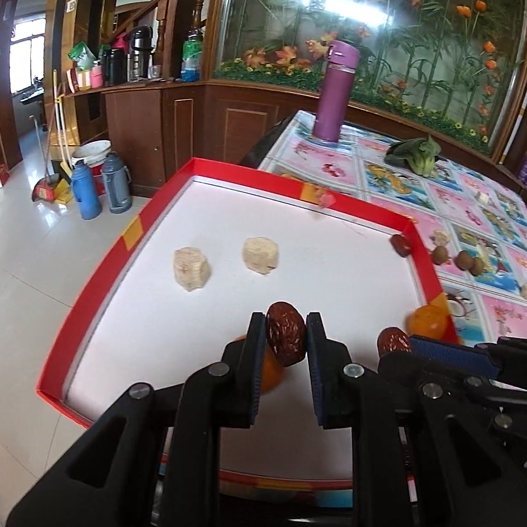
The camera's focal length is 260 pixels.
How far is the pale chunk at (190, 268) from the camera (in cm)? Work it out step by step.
True size ≈ 3.0 cm
Edges: (184, 247), (197, 288)
Size in pixels = √((197 - 184)² + (288 - 247)²) = 43 px
Distance from the camera = focal length · true size / size in pixels = 260 · 3.0 / 43 = 18.1 cm
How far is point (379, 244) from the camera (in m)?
0.27
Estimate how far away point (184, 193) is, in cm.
25.5
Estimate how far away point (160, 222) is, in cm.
21.7
